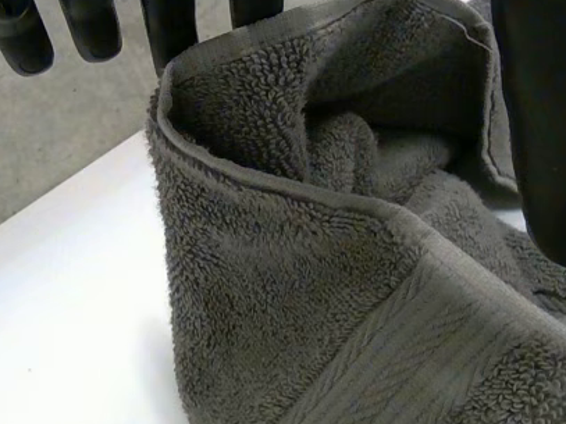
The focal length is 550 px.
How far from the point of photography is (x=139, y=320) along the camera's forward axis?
33.4 centimetres

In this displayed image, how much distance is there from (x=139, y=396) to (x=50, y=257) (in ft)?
0.844

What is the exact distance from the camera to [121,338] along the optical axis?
326 mm

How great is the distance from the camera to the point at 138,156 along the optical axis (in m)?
0.624

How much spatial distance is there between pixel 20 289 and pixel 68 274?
0.057 metres

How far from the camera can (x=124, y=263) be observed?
40.9 cm

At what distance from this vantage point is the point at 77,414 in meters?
0.286

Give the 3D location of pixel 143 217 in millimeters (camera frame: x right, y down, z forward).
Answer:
(-119, 5, 463)

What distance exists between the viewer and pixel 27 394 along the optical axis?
1.057ft

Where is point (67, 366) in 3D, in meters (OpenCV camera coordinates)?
(-0.132, 0.094, 0.327)

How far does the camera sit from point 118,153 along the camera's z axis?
67.7 cm

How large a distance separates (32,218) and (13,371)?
0.304 metres

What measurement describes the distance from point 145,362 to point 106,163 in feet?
1.381

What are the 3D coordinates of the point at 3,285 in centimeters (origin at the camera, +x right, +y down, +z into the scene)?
(-25.5, 6.7, 48.6)

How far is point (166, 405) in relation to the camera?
0.264 metres

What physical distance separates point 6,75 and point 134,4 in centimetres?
17.9

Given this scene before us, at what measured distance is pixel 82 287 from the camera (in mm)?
407
